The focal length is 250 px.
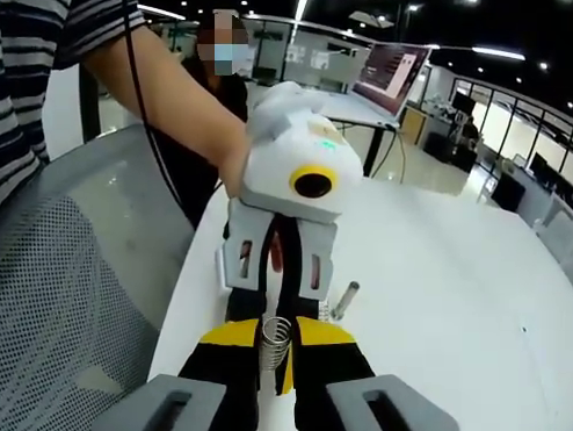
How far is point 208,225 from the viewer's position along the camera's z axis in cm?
36.3

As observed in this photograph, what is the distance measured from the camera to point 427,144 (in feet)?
13.921

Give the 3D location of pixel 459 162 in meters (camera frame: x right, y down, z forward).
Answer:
(3.535, -1.062, 4.006)

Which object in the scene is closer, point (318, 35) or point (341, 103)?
point (341, 103)

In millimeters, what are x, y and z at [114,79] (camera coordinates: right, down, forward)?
(-180, -146, 184)

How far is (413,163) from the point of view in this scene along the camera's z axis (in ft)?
11.562

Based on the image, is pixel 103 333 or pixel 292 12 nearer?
pixel 103 333

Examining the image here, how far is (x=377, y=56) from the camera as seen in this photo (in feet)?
2.236

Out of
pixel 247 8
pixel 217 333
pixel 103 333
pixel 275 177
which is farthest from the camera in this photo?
pixel 247 8

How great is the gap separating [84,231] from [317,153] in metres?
0.218

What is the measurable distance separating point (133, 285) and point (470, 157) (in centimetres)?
548.7

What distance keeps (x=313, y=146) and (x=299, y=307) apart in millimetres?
102

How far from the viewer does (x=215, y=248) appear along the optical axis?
1.077 feet

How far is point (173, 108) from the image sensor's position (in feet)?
0.657

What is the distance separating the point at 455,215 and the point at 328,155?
2.030ft

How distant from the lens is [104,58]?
6.60 inches

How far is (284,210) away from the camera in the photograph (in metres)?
0.169

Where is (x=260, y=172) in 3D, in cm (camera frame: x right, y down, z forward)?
(-1.5, -2.6, 14.6)

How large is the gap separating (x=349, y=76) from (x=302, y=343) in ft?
18.885

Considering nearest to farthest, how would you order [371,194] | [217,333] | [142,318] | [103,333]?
1. [217,333]
2. [103,333]
3. [142,318]
4. [371,194]

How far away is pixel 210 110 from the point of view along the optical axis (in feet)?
0.685

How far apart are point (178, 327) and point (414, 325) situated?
0.948 ft

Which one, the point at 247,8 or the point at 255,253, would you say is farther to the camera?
the point at 247,8
